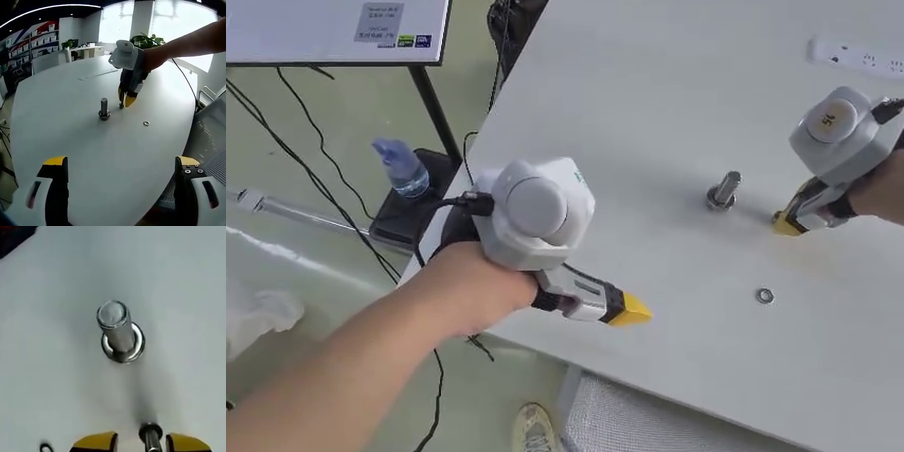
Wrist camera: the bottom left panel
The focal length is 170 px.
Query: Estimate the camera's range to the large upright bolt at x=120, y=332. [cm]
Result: Measured from the camera, the large upright bolt at x=120, y=332 is 10.1 centimetres away.
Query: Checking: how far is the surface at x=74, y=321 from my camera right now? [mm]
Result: The camera is separated from the surface at x=74, y=321 by 179 millimetres.
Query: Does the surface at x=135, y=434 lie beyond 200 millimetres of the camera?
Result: No.
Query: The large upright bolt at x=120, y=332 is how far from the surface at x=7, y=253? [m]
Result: The segment joining the surface at x=7, y=253 and the large upright bolt at x=120, y=332 has a length of 0.328 metres.
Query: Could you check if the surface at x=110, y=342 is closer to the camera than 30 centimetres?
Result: Yes.
